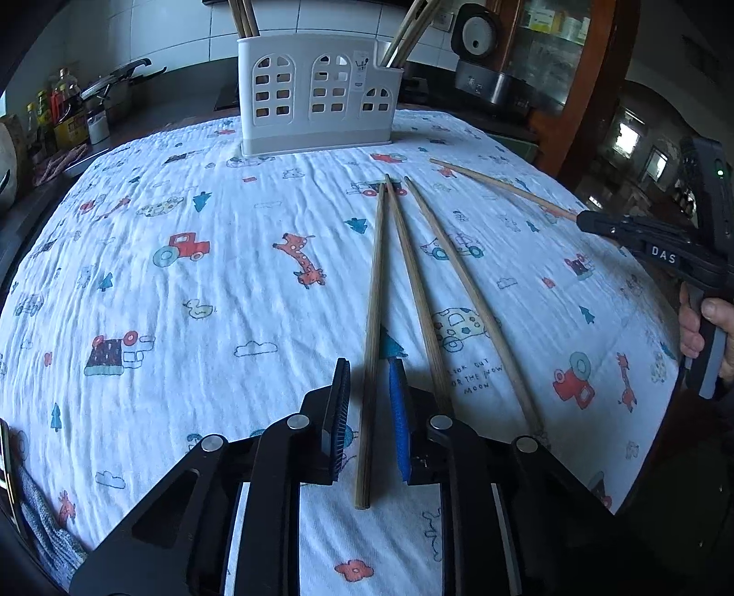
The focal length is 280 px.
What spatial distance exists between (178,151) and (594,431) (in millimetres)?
515

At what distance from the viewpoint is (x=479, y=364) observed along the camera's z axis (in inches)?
5.54

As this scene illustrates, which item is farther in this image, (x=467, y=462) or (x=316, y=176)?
(x=316, y=176)

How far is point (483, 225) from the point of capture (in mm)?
231

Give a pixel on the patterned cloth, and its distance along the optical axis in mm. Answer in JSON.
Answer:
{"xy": [183, 298], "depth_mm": 141}

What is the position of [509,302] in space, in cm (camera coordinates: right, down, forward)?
(9.3, 0.4, 17.4)

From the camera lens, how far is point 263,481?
0.05 m

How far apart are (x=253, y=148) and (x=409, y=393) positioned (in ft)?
0.99

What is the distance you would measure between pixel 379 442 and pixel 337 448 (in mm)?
45

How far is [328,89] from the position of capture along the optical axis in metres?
0.24

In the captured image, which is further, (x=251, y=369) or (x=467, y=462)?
(x=251, y=369)

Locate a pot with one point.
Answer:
(114,87)

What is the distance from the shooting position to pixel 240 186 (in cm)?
22.4

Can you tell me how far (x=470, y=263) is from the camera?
0.19 meters

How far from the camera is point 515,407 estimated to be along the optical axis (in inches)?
4.96

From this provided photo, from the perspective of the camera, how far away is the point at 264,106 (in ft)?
0.77

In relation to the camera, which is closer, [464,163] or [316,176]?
[316,176]

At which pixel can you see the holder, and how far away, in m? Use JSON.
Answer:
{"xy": [316, 96], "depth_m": 0.246}

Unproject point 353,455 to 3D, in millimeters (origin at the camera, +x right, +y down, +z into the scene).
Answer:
(-7, 67, 105)
